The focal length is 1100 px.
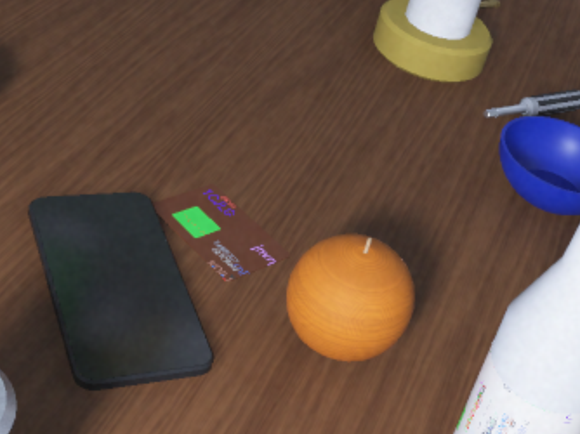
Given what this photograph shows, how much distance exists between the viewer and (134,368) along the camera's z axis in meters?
0.63

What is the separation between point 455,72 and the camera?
0.97m

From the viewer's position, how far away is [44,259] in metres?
0.69

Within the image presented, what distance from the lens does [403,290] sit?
2.128ft

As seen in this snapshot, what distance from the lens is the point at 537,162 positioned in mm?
893

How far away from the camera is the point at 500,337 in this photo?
1.724 ft

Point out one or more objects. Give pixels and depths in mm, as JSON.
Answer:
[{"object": "phone", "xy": [117, 290], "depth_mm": 677}]

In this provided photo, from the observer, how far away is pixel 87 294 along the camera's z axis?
0.67 m

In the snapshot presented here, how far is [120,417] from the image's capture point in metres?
0.61
